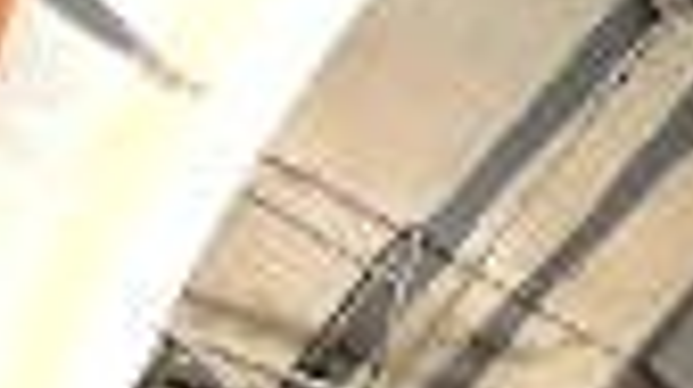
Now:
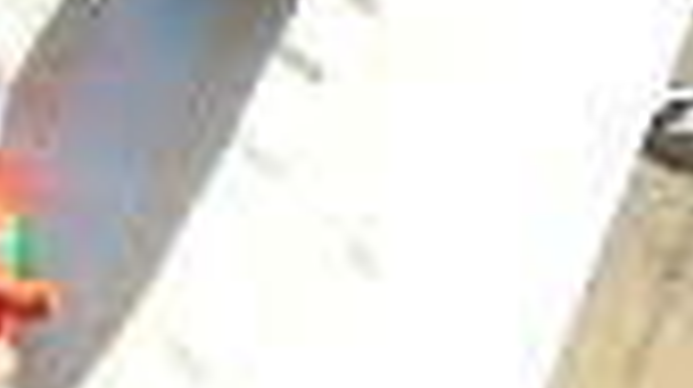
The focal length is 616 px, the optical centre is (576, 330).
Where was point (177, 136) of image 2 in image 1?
out of view
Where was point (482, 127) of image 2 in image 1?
out of view
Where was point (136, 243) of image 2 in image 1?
out of view
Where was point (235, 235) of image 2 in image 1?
out of view
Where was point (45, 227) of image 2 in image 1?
out of view
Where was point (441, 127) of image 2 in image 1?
out of view
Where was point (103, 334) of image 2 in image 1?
out of view
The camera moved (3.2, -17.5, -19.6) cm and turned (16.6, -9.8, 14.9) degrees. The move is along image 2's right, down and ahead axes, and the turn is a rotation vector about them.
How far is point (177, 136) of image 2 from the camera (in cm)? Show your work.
In image 1: out of view, so can't triangulate
Estimated depth: about 22.2 cm
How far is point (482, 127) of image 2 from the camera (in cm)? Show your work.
In image 1: out of view, so can't triangulate
Estimated depth: about 29.7 cm
